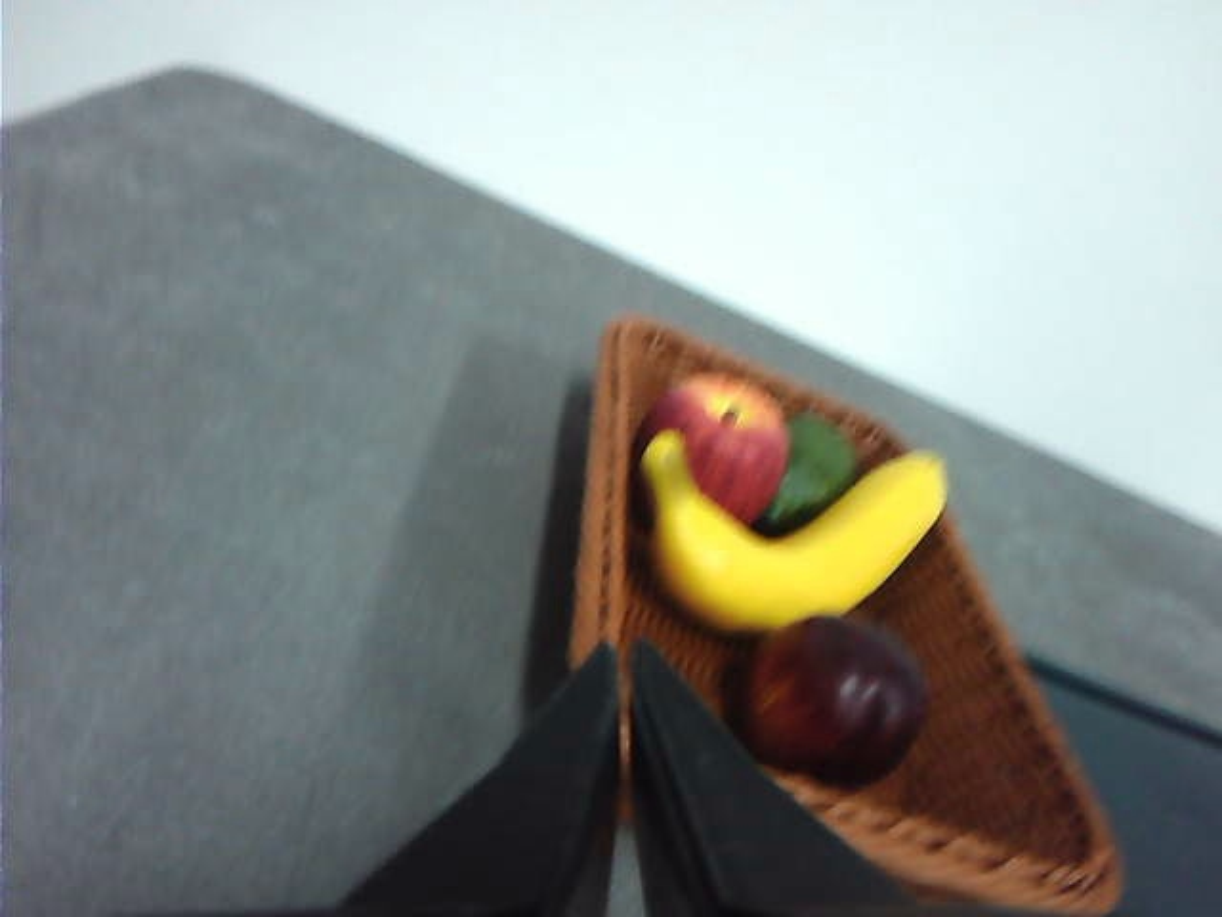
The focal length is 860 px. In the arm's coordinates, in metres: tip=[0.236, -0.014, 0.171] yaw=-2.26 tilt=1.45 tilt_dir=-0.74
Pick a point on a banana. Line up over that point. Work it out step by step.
Banana: at (802, 553)
Going straight down, the gripper lands: below the picture
Offset right in the picture ≈ 0.118 m
Offset up in the picture ≈ 0.210 m
Picture right, in the arm's axes = (cos(yaw), sin(yaw)) = (cos(-2.26), sin(-2.26)) = (-0.636, -0.772)
Picture up, in the arm's axes = (-sin(yaw), cos(yaw)) = (0.772, -0.636)
Move = offset right * picture right + offset up * picture up = 0.118 * (-0.636, -0.772) + 0.210 * (0.772, -0.636) = (0.087, -0.225) m
Target = tip + move = (0.236, -0.014) + (0.087, -0.225) = (0.323, -0.239) m
Distance to move = sqrt(0.087^2 + (-0.225)^2) = 0.241 m
Lined up to begin with (within 0.02 m)? 0.241 >= 0.02, so no
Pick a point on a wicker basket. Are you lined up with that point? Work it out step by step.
Wicker basket: at (993, 803)
Going straight down, the gripper lands: below the picture
Offset right in the picture ≈ 0.196 m
Offset up in the picture ≈ 0.129 m
Picture right, in the arm's axes = (cos(yaw), sin(yaw)) = (cos(-2.26), sin(-2.26)) = (-0.636, -0.772)
Picture up, in the arm's axes = (-sin(yaw), cos(yaw)) = (0.772, -0.636)
Move = offset right * picture right + offset up * picture up = 0.196 * (-0.636, -0.772) + 0.129 * (0.772, -0.636) = (-0.025, -0.233) m
Target = tip + move = (0.236, -0.014) + (-0.025, -0.233) = (0.211, -0.247) m
Distance to move = sqrt((-0.025)^2 + (-0.233)^2) = 0.234 m
Lined up (within 0.02 m)? 0.234 >= 0.02, so no
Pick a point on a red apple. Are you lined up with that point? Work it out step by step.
Red apple: at (722, 436)
Going straight down, the gripper lands: below the picture
Offset right in the picture ≈ 0.070 m
Offset up in the picture ≈ 0.237 m
Picture right, in the arm's axes = (cos(yaw), sin(yaw)) = (cos(-2.26), sin(-2.26)) = (-0.636, -0.772)
Picture up, in the arm's axes = (-sin(yaw), cos(yaw)) = (0.772, -0.636)
Move = offset right * picture right + offset up * picture up = 0.070 * (-0.636, -0.772) + 0.237 * (0.772, -0.636) = (0.138, -0.205) m
Target = tip + move = (0.236, -0.014) + (0.138, -0.205) = (0.374, -0.219) m
Distance to move = sqrt(0.138^2 + (-0.205)^2) = 0.247 m
Lined up (within 0.02 m)? 0.247 >= 0.02, so no
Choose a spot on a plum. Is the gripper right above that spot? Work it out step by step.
Plum: at (835, 696)
Going straight down, the gripper lands: below the picture
Offset right in the picture ≈ 0.118 m
Offset up in the picture ≈ 0.131 m
Picture right, in the arm's axes = (cos(yaw), sin(yaw)) = (cos(-2.26), sin(-2.26)) = (-0.636, -0.772)
Picture up, in the arm's axes = (-sin(yaw), cos(yaw)) = (0.772, -0.636)
Move = offset right * picture right + offset up * picture up = 0.118 * (-0.636, -0.772) + 0.131 * (0.772, -0.636) = (0.026, -0.174) m
Target = tip + move = (0.236, -0.014) + (0.026, -0.174) = (0.262, -0.188) m
Distance to move = sqrt(0.026^2 + (-0.174)^2) = 0.176 m
Lined up (within 0.02 m)? 0.176 >= 0.02, so no
